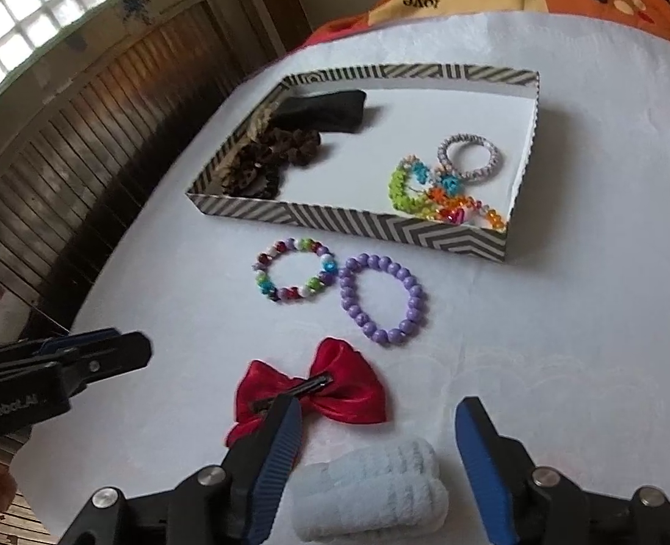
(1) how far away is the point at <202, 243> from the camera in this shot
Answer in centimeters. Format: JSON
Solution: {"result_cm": 38.1}
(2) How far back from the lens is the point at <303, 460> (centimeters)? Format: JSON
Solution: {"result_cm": 21.5}
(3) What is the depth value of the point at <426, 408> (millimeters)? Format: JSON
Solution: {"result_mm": 209}
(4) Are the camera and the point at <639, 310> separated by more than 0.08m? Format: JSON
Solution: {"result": true}
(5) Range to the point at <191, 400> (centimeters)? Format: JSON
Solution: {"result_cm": 27.1}
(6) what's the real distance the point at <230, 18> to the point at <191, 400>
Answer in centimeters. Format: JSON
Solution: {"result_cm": 77.3}
